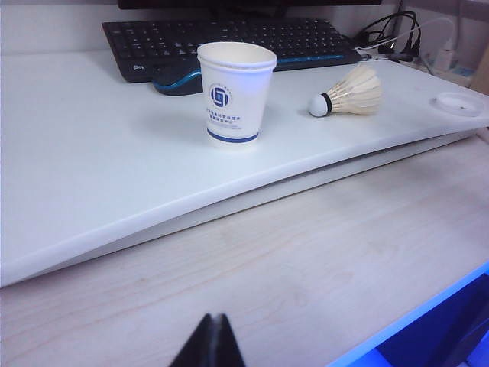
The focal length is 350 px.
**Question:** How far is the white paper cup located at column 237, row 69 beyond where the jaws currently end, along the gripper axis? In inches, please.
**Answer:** 9.2

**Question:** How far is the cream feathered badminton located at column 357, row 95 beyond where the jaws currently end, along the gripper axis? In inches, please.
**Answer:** 14.5

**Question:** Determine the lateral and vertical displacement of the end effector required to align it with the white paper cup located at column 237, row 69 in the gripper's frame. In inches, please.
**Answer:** 0.2 left, 0.9 up

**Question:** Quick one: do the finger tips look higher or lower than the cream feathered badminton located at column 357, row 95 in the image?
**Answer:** lower

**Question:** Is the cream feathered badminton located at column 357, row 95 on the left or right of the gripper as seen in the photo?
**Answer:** right

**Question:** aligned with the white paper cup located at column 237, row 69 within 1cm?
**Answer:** no

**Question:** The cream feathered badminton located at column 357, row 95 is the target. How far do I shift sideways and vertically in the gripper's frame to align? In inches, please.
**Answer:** 5.4 right, 1.3 down

